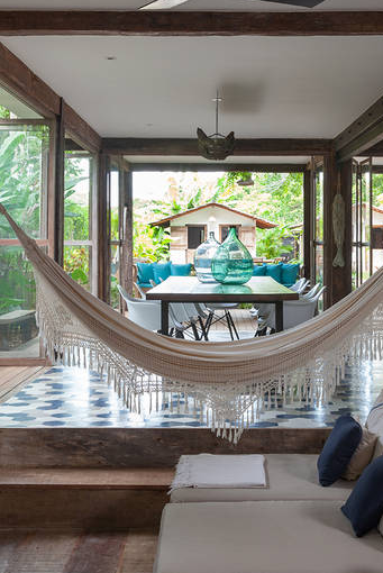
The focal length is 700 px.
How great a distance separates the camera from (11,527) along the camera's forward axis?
3170 mm

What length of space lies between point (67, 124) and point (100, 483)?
3.64m

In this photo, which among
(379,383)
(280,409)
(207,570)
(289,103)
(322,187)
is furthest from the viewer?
(322,187)

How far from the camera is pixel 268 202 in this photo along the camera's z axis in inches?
760

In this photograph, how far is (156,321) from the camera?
5.34 metres

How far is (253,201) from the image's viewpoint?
63.3 ft

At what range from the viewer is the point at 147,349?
307 cm

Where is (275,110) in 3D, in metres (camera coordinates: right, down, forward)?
(0.75, -1.58, 6.19)

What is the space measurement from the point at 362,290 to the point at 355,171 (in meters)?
5.25

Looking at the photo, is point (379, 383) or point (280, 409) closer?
point (280, 409)

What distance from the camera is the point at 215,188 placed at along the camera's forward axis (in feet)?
62.4

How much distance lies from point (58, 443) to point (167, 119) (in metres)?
4.06

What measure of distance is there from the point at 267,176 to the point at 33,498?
16945mm

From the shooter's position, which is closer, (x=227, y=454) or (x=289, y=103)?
(x=227, y=454)

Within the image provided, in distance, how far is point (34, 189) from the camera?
520 centimetres

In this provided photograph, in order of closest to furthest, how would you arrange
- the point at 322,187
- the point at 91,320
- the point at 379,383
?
the point at 91,320
the point at 379,383
the point at 322,187

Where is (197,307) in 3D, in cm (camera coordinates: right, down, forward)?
(5, 18, 627)

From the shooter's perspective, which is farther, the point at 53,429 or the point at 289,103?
the point at 289,103

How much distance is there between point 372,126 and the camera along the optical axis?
241 inches

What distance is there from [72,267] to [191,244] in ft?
23.8

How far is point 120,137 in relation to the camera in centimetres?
794

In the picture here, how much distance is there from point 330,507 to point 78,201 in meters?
4.87

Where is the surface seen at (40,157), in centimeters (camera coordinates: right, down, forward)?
(-113, -97, 529)
